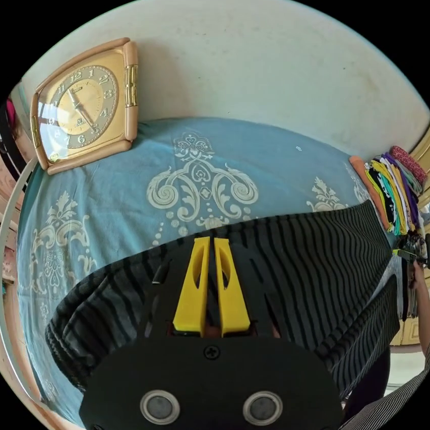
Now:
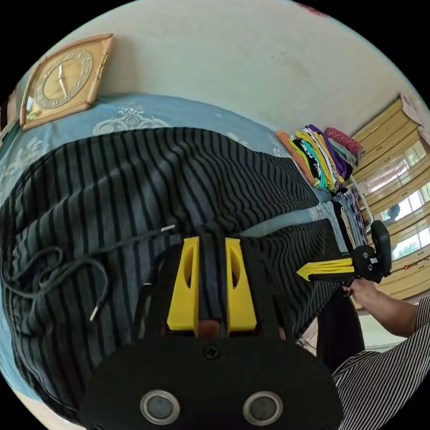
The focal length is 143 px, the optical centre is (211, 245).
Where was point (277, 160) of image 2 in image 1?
[362, 212]
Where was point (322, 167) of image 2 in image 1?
[398, 211]
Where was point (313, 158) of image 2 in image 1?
[390, 198]
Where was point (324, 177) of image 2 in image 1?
[399, 223]
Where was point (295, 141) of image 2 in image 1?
[371, 172]
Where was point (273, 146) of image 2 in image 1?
[352, 183]
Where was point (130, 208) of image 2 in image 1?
hidden
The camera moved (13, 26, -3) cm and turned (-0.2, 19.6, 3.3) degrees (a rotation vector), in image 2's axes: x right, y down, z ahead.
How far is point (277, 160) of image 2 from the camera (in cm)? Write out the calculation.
In image 1: (362, 212)
Lens distortion: too large to triangulate
Estimated depth ~ 61.6 cm
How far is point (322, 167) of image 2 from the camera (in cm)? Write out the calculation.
In image 1: (398, 211)
Lens distortion: too large to triangulate
Estimated depth ~ 67.5 cm
